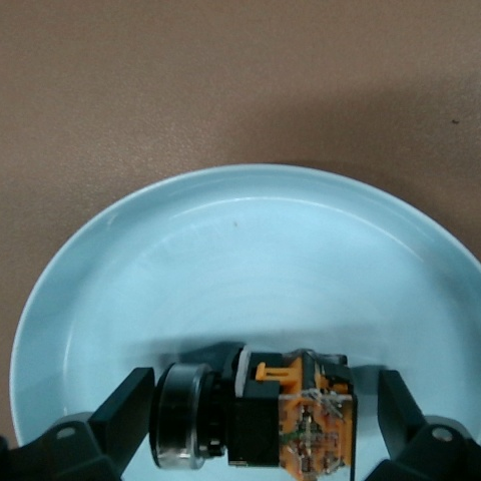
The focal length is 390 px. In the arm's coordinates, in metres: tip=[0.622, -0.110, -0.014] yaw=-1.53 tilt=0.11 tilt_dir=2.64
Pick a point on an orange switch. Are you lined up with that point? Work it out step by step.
Orange switch: pixel (269, 421)
Where the gripper would land: (266, 391)
Offset right in the image ≈ 0.006 m
Offset up in the image ≈ 0.014 m, after correcting for the viewing angle (in raw pixels, the point is below the landing spot)
Image right, in the arm's axes = (cos(yaw), sin(yaw)) = (cos(-1.53), sin(-1.53)) = (0.041, -0.999)
Image up, in the arm's axes = (-sin(yaw), cos(yaw)) = (0.999, 0.041)
Move = offset right × image right + offset up × image up = 0.006 × (0.041, -0.999) + 0.014 × (0.999, 0.041) = (0.014, -0.005) m
Goal = tip + move = (0.622, -0.110) + (0.014, -0.005) = (0.636, -0.115) m
Distance to move = √(0.014² + (-0.005)²) = 0.015 m
Lined up (within 0.02 m)? 0.015 < 0.02, so yes
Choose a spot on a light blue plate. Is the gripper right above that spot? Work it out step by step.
Light blue plate: pixel (269, 230)
Where the gripper would land: (266, 391)
Offset right in the image ≈ 0.005 m
Offset up in the image ≈ 0.072 m
Image right, in the arm's axes = (cos(yaw), sin(yaw)) = (cos(-1.53), sin(-1.53)) = (0.041, -0.999)
Image up, in the arm's axes = (-sin(yaw), cos(yaw)) = (0.999, 0.041)
Move = offset right × image right + offset up × image up = 0.005 × (0.041, -0.999) + 0.072 × (0.999, 0.041) = (0.072, -0.002) m
Goal = tip + move = (0.622, -0.110) + (0.072, -0.002) = (0.694, -0.112) m
Distance to move = √(0.072² + (-0.002)²) = 0.072 m
Lined up (within 0.02 m)? 0.072 ≥ 0.02, so no
